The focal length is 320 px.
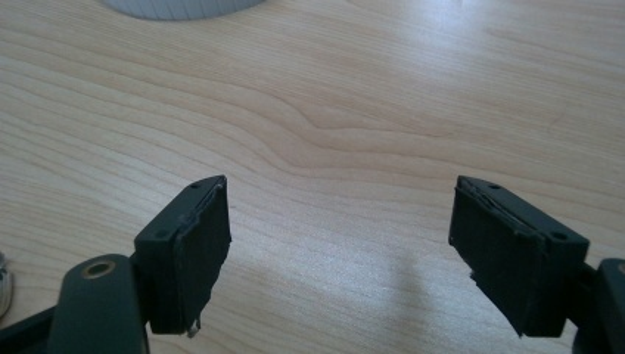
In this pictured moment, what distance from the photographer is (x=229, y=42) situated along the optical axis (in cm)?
19.4

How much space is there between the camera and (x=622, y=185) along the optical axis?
14.3 centimetres

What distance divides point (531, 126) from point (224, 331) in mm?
170

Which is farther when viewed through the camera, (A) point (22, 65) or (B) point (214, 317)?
(A) point (22, 65)

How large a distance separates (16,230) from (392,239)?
15.9 cm

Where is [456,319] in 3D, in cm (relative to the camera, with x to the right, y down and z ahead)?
(5.3, 5.2, 11.7)

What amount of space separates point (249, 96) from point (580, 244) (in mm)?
150

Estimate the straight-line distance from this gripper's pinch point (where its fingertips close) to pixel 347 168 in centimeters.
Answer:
3.9

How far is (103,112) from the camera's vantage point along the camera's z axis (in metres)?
0.17

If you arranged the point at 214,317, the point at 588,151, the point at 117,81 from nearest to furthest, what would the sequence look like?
the point at 214,317, the point at 588,151, the point at 117,81

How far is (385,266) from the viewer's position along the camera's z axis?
0.416 feet

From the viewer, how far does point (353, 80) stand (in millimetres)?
176

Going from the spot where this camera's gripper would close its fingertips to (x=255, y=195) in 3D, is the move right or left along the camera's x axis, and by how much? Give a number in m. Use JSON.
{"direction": "left", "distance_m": 0.034}

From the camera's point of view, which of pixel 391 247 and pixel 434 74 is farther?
pixel 434 74

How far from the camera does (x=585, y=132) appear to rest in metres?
0.16

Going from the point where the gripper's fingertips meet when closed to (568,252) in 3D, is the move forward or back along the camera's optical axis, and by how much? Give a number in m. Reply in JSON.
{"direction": "back", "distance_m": 0.051}

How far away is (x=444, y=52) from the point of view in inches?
7.36

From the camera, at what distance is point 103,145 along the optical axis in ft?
0.52

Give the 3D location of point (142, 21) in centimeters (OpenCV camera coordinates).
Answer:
(-11.0, -10.2, 20.6)

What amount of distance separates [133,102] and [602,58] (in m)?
0.26

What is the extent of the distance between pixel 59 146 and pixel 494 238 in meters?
0.19

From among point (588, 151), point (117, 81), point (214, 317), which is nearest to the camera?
point (214, 317)

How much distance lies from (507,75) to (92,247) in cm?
22.3

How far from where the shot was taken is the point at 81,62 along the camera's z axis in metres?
0.19

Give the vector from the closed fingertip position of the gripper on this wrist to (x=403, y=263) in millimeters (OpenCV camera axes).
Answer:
(28, 26, 15)

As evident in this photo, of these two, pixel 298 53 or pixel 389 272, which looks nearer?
pixel 389 272

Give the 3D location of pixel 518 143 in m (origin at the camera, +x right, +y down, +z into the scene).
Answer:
(0.101, -0.017, 0.155)
